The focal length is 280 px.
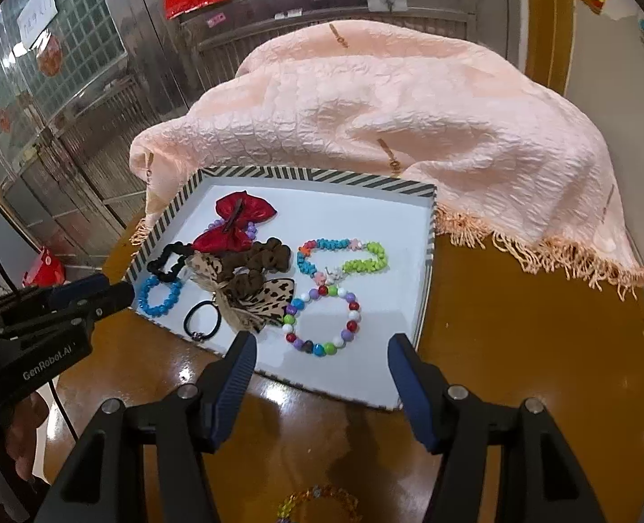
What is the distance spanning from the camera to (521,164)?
21.3cm

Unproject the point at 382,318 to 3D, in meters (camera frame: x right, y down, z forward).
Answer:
(0.054, 0.051, 0.237)

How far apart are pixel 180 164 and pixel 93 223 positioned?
129.6 cm

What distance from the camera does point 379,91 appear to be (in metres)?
0.320

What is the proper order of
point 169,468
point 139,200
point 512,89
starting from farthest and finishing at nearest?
point 139,200
point 512,89
point 169,468

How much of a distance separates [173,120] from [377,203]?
12.97 inches

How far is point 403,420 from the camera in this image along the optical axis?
0.186 metres

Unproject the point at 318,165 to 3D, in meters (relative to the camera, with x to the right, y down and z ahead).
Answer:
(-0.005, -0.120, 0.331)

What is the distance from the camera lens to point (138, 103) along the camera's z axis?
0.574 m

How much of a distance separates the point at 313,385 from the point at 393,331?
0.271 feet

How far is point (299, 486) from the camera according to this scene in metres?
0.165

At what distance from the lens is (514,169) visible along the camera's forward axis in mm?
222

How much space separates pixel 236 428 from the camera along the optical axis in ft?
0.658

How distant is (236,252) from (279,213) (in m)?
0.078

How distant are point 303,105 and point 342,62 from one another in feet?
0.440

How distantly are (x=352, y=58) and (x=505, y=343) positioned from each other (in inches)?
16.69

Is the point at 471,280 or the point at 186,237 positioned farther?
the point at 186,237

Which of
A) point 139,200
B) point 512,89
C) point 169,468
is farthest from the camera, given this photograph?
point 139,200

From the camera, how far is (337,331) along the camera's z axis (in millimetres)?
238

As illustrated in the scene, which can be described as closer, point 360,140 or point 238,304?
point 238,304

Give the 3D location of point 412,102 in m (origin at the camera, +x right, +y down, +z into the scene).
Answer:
(0.102, -0.181, 0.262)

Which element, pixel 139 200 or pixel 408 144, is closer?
pixel 408 144

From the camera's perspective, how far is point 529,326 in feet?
0.675
